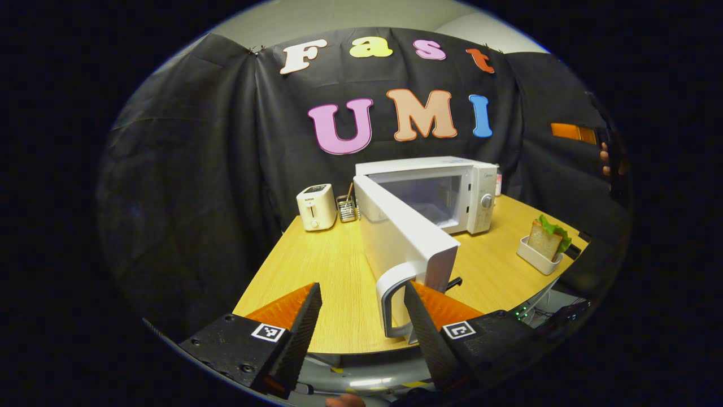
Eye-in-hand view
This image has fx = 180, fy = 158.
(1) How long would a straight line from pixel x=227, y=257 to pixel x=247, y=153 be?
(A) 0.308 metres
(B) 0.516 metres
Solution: (B) 0.516 metres
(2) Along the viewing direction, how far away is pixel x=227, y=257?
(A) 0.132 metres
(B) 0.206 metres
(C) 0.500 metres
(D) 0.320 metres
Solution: (C) 0.500 metres
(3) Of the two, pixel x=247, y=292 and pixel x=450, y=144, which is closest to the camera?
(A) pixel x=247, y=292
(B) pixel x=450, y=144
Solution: (A) pixel x=247, y=292
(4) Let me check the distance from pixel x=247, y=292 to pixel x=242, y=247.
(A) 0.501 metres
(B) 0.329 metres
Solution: (B) 0.329 metres
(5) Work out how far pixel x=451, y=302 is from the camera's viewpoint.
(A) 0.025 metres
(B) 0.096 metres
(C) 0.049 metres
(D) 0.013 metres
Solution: (B) 0.096 metres
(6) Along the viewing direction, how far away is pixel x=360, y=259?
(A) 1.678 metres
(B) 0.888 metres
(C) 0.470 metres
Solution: (C) 0.470 metres
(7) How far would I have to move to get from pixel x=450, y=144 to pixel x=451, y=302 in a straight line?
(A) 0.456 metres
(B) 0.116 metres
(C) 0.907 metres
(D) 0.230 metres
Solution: (C) 0.907 metres
